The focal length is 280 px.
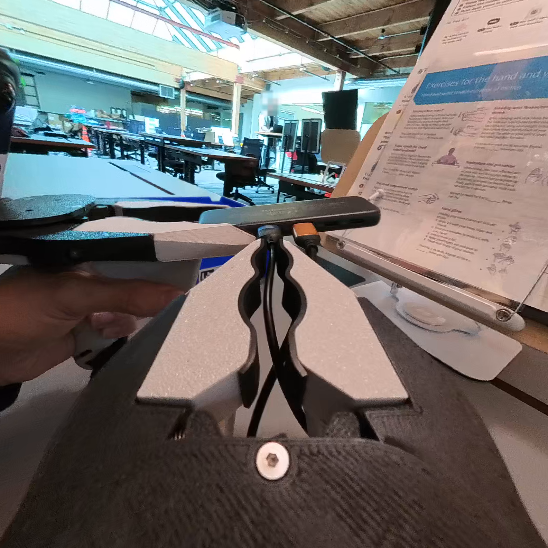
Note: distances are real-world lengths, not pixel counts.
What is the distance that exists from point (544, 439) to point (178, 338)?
1.197 ft

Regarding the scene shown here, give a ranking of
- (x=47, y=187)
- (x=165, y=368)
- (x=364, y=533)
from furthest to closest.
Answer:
(x=47, y=187)
(x=165, y=368)
(x=364, y=533)

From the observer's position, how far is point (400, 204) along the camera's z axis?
1.192 feet

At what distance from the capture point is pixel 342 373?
70 millimetres

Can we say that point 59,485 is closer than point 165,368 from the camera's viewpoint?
Yes

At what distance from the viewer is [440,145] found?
35.2 centimetres

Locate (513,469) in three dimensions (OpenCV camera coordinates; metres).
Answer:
(0.198, 0.161, 0.238)

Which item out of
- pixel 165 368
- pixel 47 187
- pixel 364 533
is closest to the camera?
pixel 364 533

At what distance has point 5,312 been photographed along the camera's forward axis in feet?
0.482

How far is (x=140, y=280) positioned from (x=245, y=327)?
108mm

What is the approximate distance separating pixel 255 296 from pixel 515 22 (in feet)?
1.668

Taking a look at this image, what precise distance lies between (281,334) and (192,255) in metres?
0.232

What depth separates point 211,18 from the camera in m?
4.385

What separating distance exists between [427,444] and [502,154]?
37.3cm

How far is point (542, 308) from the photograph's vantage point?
252 millimetres

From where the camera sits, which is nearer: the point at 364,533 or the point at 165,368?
the point at 364,533

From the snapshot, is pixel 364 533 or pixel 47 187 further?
pixel 47 187

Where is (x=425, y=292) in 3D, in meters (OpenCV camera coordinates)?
(0.170, 0.020, 0.316)

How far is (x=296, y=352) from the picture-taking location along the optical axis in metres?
0.075

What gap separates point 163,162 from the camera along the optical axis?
4303 mm

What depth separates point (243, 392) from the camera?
74 millimetres

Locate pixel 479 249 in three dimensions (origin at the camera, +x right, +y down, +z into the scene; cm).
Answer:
(21.6, -2.7, 29.5)

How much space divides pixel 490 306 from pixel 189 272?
27.4 centimetres
